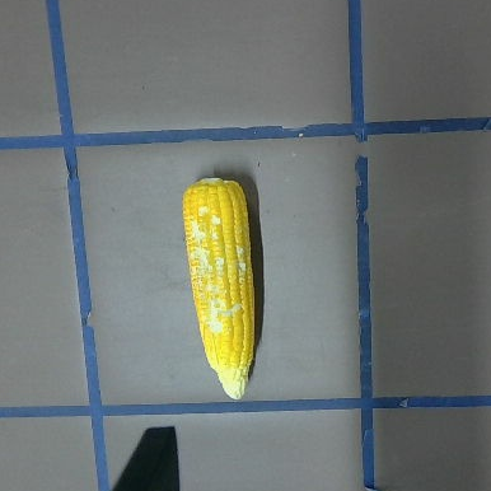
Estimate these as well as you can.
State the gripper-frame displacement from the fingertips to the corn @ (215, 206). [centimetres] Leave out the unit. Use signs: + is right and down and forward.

[-8.4, -4.1, +29.0]

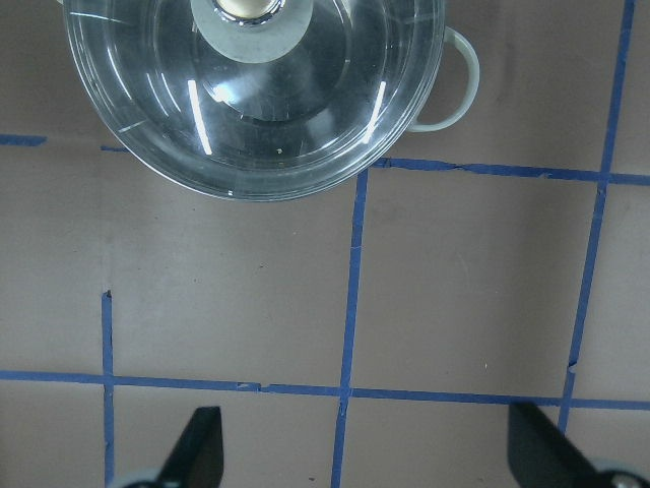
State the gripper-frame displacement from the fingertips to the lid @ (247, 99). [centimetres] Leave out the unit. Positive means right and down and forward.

[-8.3, -15.6, +27.3]

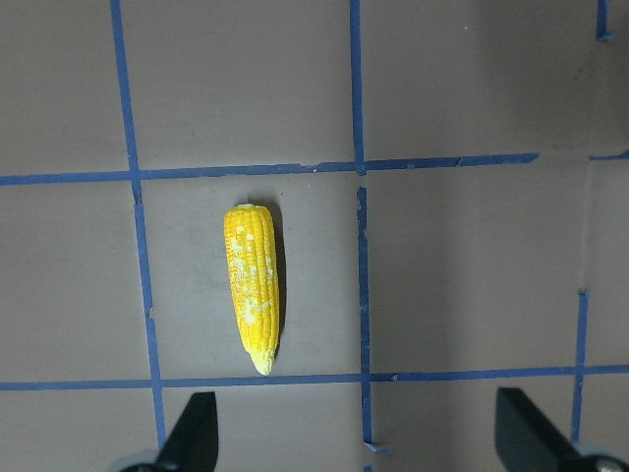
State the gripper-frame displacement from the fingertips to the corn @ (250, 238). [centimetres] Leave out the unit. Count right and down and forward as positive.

[-8.0, -2.4, +28.8]

